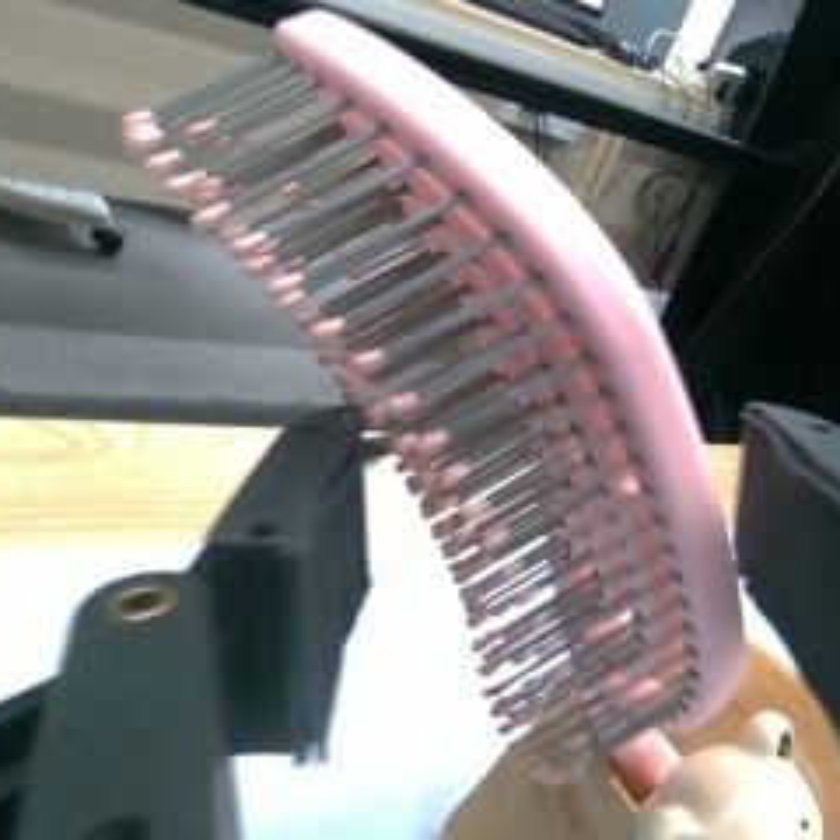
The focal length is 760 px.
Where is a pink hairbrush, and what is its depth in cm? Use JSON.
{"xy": [439, 267], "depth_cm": 8.0}
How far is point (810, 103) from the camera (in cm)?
121.0
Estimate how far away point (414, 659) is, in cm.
25.6
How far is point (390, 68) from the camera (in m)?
0.078
